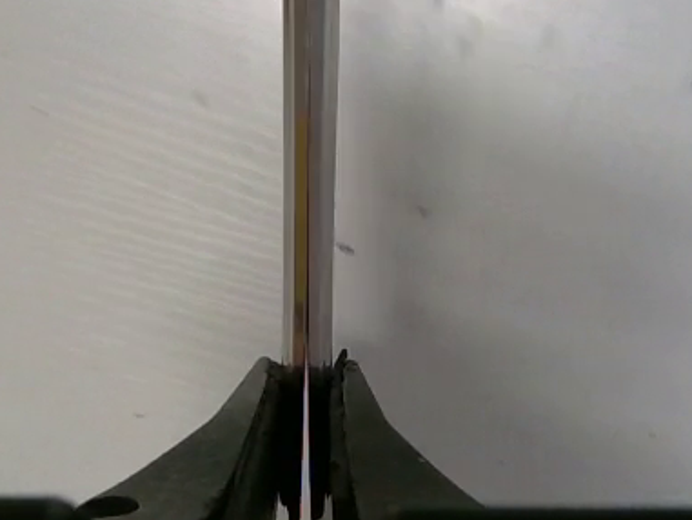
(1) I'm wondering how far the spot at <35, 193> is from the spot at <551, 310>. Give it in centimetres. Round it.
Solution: 13 centimetres
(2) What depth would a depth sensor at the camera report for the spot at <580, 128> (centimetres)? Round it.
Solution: 17 centimetres
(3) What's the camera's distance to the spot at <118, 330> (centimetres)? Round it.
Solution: 19 centimetres
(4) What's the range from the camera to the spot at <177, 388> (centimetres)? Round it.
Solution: 19 centimetres
